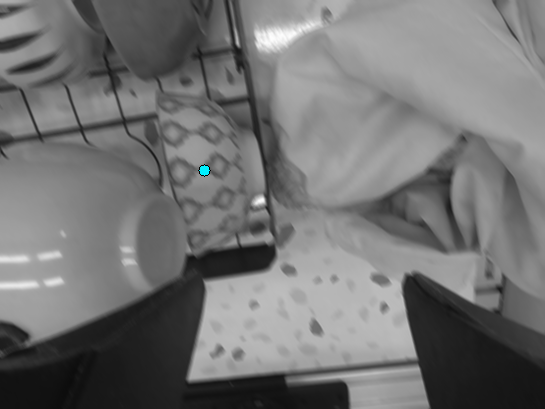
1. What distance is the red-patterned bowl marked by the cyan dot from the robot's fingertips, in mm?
About 113 mm straight-line.
